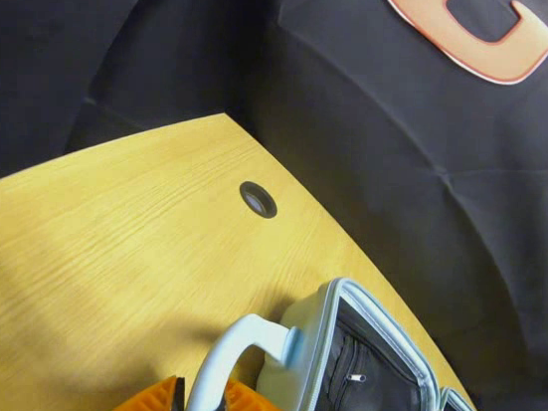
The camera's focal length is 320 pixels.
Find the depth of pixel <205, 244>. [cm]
The depth is 24.9cm.
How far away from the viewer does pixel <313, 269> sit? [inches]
It's 13.5in away.
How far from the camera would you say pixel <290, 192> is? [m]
The depth is 0.422m.
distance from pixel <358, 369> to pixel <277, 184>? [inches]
They're about 10.6in apart.
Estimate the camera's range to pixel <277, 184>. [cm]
About 41.1cm.
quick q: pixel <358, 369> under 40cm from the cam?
yes
